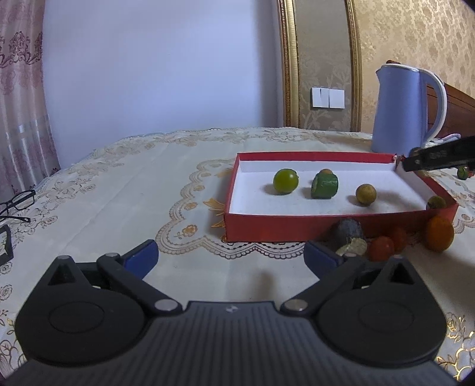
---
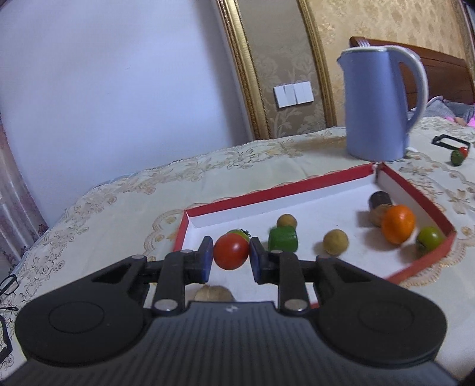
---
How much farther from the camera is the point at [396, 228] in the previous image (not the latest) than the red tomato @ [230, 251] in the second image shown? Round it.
5 centimetres.

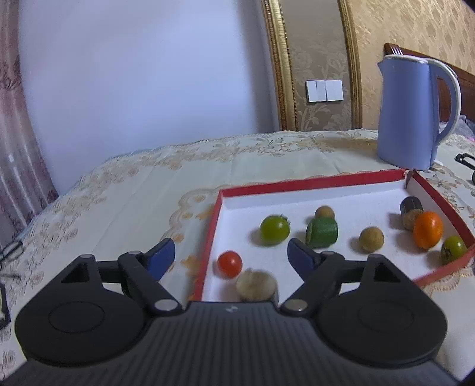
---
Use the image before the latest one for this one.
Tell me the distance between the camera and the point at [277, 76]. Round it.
81 centimetres.

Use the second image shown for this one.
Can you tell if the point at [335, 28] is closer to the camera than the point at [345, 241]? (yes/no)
No.

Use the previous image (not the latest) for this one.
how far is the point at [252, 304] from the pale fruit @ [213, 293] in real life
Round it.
13 centimetres.

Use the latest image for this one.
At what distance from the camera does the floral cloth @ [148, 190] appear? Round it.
44 centimetres.

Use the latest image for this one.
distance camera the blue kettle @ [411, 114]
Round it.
30 centimetres.

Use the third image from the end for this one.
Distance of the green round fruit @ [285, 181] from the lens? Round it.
29 centimetres.

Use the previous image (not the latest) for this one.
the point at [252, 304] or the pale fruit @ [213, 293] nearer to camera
The point at [252, 304].

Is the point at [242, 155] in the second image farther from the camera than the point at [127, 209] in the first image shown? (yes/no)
Yes.

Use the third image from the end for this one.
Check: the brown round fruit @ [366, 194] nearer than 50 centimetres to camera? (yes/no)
Yes.

